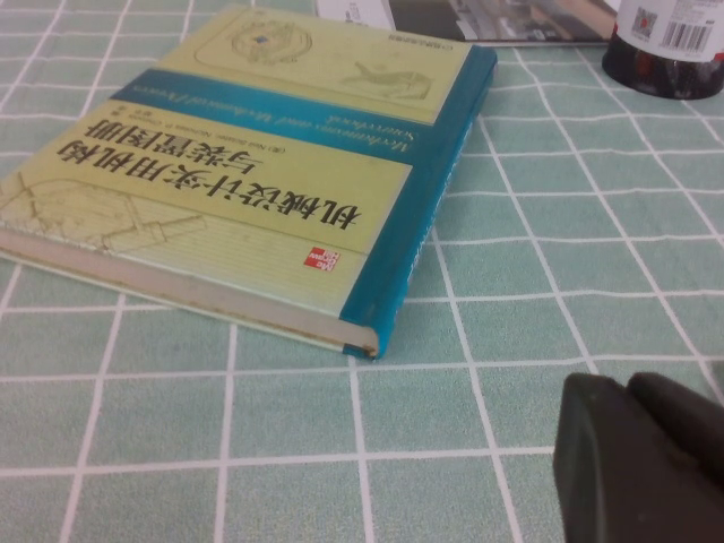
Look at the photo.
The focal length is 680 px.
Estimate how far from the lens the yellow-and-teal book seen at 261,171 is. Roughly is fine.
~33 centimeters.
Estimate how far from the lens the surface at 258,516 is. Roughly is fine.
~22 centimeters.
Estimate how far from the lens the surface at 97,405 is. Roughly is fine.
~25 centimeters.
